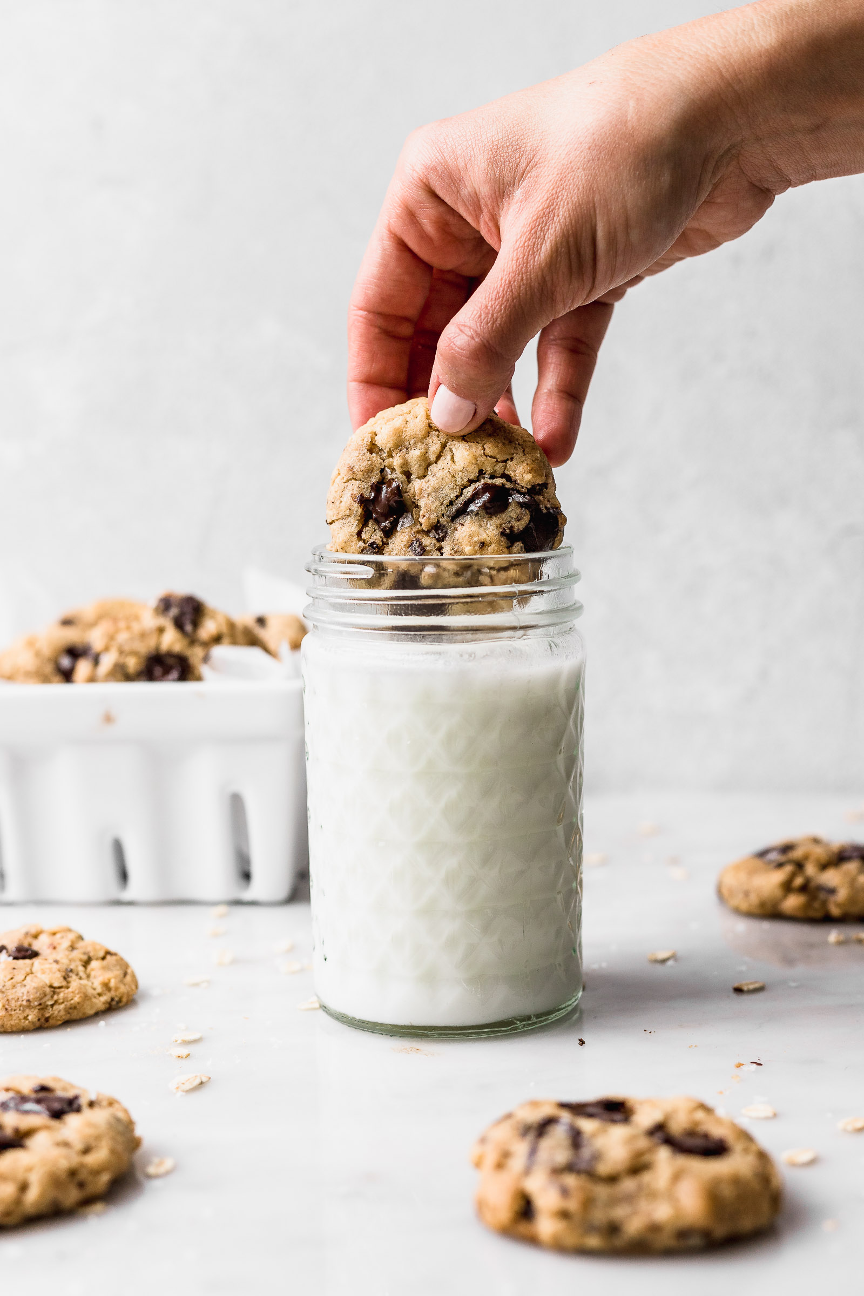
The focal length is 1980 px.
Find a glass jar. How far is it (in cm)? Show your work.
Position in the image: (446, 789)
Edge pixels: (442, 560), (450, 1034)
Span in the image = sqrt((450 - 442)**2 + (1034 - 560)**2) = 474 px
True span ~ 13.0 cm
Depth = focal length * true span / span in the image = 1980 * 13.0 / 474 = 54.3 cm
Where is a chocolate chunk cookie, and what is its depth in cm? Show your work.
Position in the image: (623, 1176)
Edge pixels: (476, 1165), (778, 1181)
Span in the image = sqrt((778 - 476)**2 + (1181 - 1165)**2) = 302 px
True span ~ 6.8 cm
Depth = focal length * true span / span in the image = 1980 * 6.8 / 302 = 44.6 cm
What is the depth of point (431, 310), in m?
0.648
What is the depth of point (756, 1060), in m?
0.533
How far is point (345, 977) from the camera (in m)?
0.555
